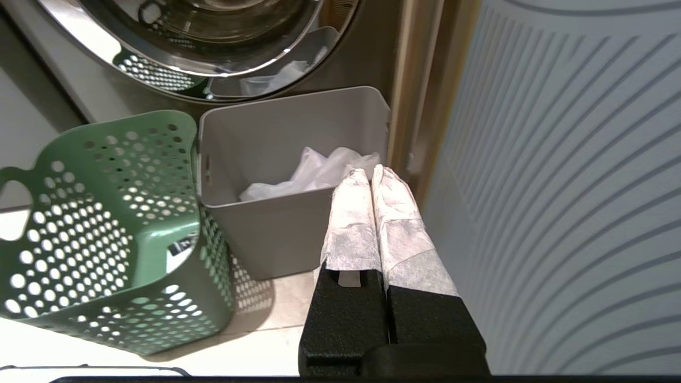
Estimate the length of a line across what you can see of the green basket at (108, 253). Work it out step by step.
True size: about 42.1 cm
Edges: (83, 125), (127, 350)
Apparent size = sqrt((127 - 83)^2 + (350 - 125)^2) = 229 px
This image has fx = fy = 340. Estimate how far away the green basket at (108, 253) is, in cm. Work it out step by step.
Depth = focal length * true size / apparent size = 340 * 42.1 / 229 = 62.5 cm
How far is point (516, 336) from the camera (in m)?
0.275
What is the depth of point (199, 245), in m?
0.497
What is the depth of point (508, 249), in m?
0.277
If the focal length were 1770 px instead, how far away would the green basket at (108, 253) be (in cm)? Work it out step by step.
Depth = focal length * true size / apparent size = 1770 * 42.1 / 229 = 325.4 cm
